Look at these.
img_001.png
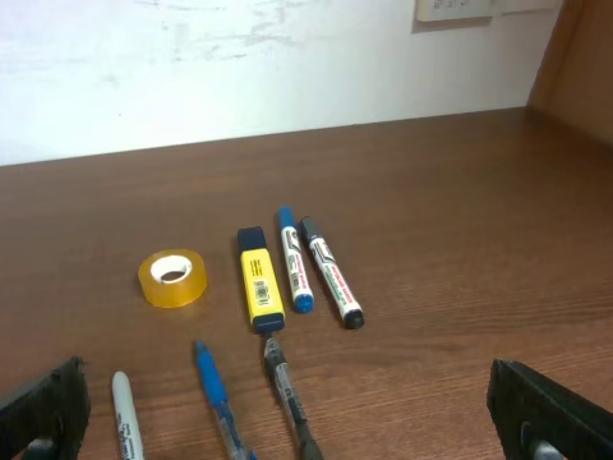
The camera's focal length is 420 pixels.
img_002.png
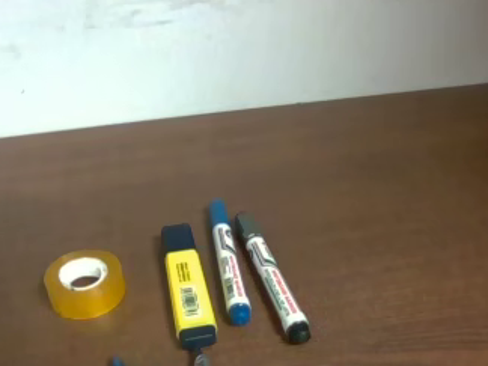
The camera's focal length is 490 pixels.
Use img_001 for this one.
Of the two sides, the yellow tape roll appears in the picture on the left.
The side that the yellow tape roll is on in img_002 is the left.
